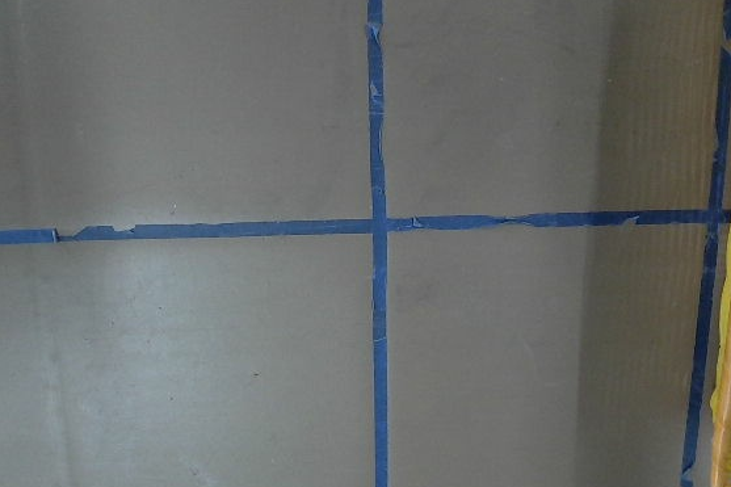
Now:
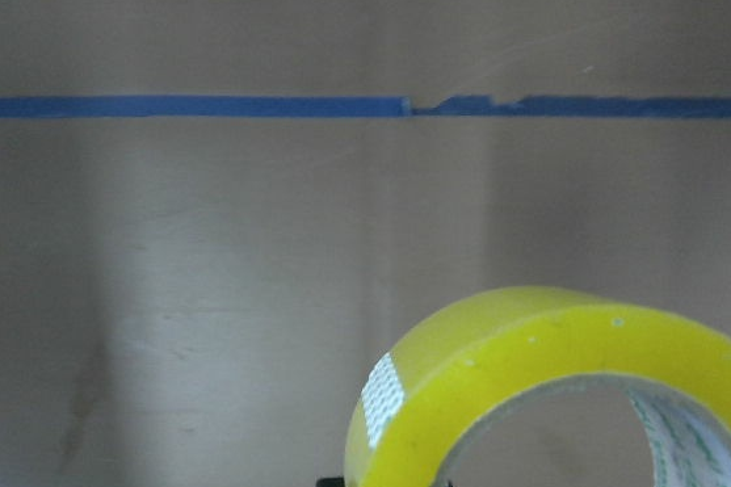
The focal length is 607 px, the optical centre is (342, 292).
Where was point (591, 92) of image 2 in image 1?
[179, 221]
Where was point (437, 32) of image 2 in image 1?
[69, 185]
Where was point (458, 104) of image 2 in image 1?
[91, 232]
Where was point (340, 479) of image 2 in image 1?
on the gripper
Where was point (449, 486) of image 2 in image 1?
on the gripper
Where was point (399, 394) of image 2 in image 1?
moved
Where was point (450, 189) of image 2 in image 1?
[94, 289]
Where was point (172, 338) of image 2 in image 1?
out of view
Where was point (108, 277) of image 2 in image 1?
out of view
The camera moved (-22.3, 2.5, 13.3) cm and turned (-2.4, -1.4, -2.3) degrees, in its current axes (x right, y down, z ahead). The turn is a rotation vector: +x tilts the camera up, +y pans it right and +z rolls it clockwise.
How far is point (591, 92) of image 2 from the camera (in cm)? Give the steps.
Same point in image 1: (179, 221)
Lens distortion: small
Corrected for the turn = (179, 221) rotated by (2.4, 1.4, 2.3) degrees = (197, 189)
Parallax in x = 197 - 591 = -394 px
Pixels from centre = 197 - 342 = -145 px
Depth = (focal length * move right - pixels from centre * move ahead) / parallax = (607 * (-22.3) - (-145) * 13.3) / (-394) = (-13536.1 - (-1928.5)) / (-394) = -11607.6 / (-394) = 29.5 cm
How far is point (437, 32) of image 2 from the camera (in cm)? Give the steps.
Same point in image 1: (69, 185)
Lens distortion: small
Corrected for the turn = (69, 185) rotated by (2.4, 1.4, 2.3) degrees = (89, 149)
Parallax in x = 89 - 437 = -348 px
Pixels from centre = 89 - 342 = -253 px
Depth = (focal length * move right - pixels from centre * move ahead) / parallax = (607 * (-22.3) - (-253) * 13.3) / (-348) = (-13536.1 - (-3364.9)) / (-348) = -10171.2 / (-348) = 29.2 cm
